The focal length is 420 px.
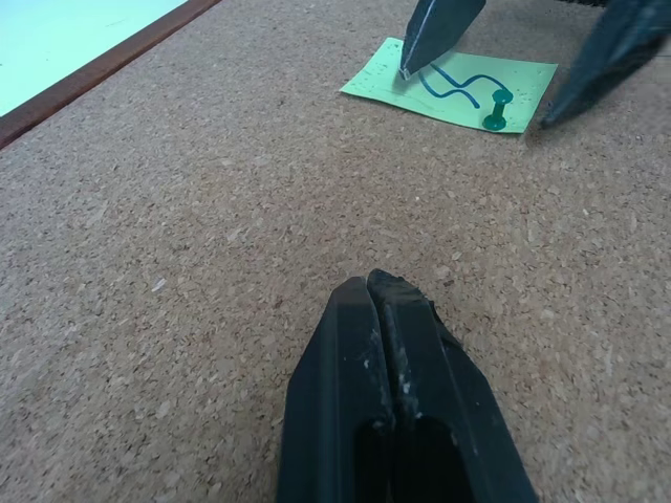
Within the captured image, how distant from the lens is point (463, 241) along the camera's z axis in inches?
4.48

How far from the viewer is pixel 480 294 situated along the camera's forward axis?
103mm

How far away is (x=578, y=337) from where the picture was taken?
0.093 meters

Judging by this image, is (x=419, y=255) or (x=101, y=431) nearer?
(x=101, y=431)

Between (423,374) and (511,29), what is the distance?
19.4cm

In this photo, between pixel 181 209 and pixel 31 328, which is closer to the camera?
pixel 31 328

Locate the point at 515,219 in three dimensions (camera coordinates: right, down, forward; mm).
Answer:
(52, -10, 117)

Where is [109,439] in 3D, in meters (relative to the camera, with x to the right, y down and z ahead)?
(-0.049, 0.040, 0.088)

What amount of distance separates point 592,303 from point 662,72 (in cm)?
12.2

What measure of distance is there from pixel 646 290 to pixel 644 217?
26 millimetres

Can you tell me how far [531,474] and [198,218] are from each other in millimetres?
109

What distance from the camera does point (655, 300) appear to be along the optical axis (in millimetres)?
97

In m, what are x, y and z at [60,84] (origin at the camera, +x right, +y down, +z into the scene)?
(-0.131, -0.081, 0.193)

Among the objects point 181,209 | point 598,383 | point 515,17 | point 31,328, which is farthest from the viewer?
point 515,17

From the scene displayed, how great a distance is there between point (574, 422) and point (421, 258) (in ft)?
0.166

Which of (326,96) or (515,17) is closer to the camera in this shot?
(326,96)

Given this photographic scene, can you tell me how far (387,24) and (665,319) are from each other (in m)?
0.181

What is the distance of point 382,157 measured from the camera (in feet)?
0.459

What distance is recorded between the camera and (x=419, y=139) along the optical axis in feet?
0.474

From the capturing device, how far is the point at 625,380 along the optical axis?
86 mm

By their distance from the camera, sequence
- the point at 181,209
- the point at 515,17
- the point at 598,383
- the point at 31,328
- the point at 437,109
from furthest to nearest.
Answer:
the point at 515,17, the point at 437,109, the point at 181,209, the point at 31,328, the point at 598,383

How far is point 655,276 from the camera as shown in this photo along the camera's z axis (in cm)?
10.2

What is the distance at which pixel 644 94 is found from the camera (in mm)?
150
